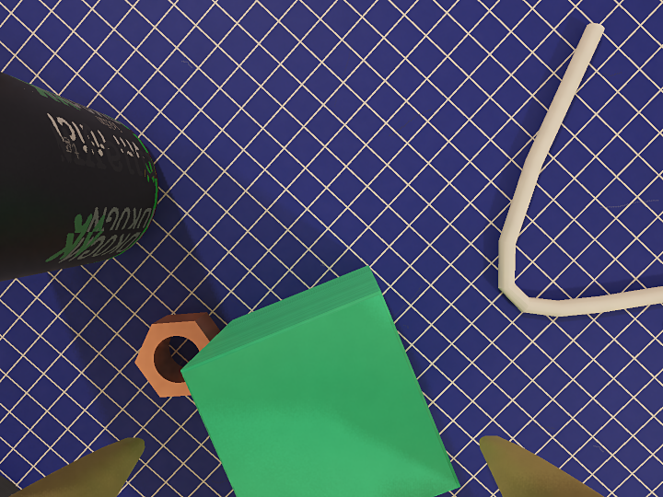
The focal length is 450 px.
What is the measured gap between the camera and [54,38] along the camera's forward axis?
157mm

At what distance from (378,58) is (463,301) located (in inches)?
3.58

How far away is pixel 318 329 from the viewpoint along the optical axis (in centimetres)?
10.8

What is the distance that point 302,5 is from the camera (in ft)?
0.506

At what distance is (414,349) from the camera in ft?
0.534

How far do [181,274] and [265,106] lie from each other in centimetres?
6.8

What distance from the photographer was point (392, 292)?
0.529 feet

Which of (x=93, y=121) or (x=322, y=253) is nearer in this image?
(x=93, y=121)

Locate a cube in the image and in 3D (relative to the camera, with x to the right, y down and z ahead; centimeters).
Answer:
[319, 399], at (-0.3, 3.7, 11.0)

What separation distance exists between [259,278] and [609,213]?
12.6cm

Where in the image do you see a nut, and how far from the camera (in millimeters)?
[160, 355], 158 millimeters

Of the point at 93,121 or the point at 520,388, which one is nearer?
the point at 93,121

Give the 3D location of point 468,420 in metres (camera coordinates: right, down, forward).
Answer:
(0.050, 0.063, 0.164)

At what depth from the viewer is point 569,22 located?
0.499 feet

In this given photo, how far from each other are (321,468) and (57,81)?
15.6 centimetres

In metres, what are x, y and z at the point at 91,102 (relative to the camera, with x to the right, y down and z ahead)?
(-0.086, -0.052, 0.159)

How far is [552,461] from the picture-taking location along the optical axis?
16.5 centimetres

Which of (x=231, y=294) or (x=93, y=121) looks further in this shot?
(x=231, y=294)

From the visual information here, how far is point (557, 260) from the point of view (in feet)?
0.521
